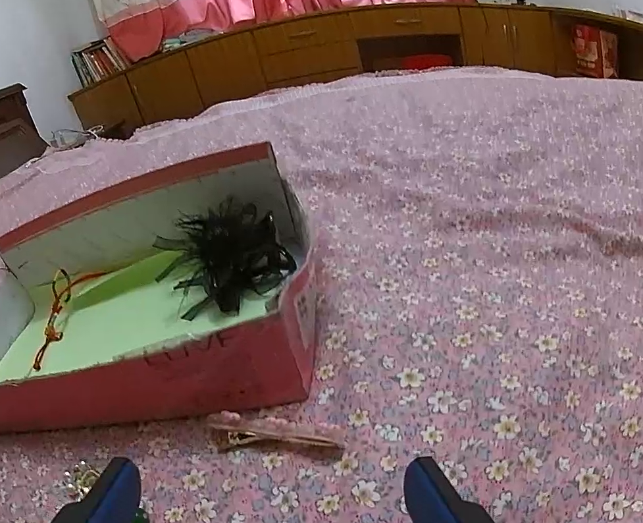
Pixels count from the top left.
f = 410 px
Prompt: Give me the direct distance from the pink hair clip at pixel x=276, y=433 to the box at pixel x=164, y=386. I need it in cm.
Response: 5.6 cm

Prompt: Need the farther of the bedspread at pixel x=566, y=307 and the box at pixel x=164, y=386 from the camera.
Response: the bedspread

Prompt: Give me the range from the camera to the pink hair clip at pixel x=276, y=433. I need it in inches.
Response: 6.2 in

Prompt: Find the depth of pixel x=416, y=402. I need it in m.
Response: 0.164 m

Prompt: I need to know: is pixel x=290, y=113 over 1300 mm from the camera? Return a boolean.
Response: false

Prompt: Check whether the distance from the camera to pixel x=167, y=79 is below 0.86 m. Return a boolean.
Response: false

